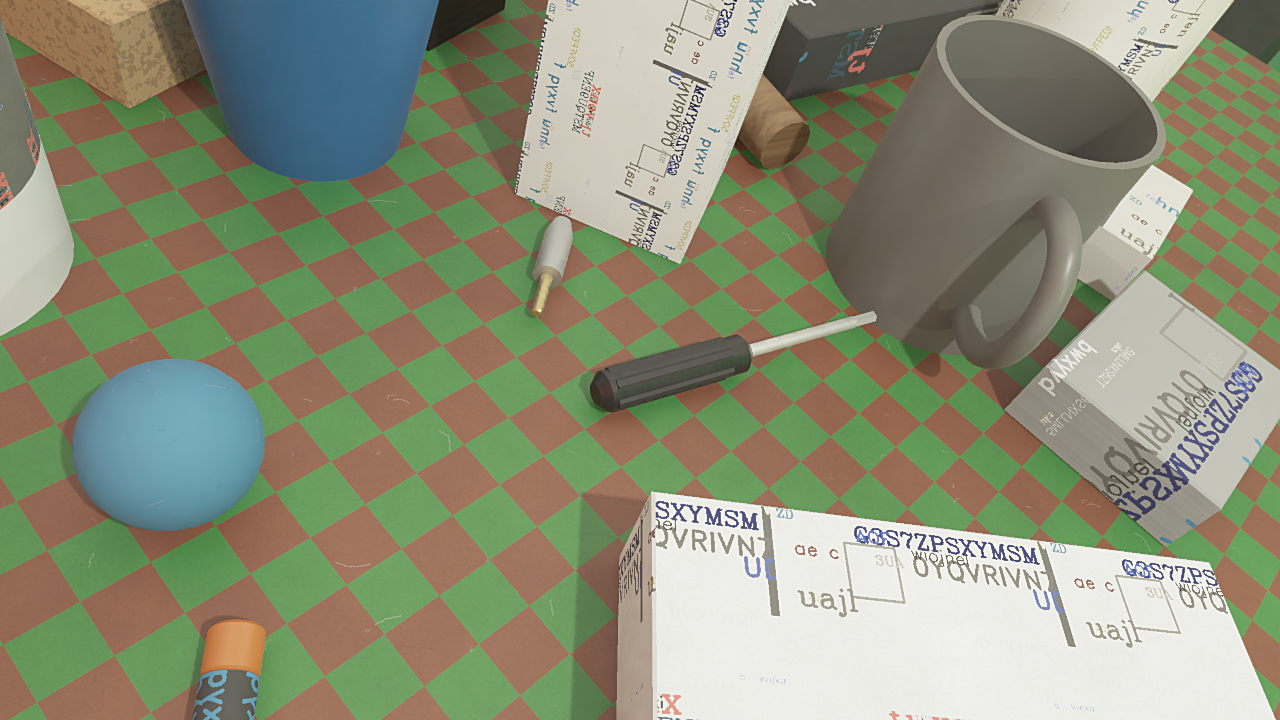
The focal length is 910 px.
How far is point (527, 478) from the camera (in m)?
0.27
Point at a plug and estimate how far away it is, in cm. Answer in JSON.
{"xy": [551, 260], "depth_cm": 31.4}
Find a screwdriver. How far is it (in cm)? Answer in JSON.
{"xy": [696, 365], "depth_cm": 29.6}
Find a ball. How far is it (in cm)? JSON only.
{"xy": [168, 445], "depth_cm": 20.8}
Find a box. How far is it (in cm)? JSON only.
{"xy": [1155, 408], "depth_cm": 31.4}
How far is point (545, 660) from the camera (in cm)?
23.9
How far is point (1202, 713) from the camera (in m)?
0.23
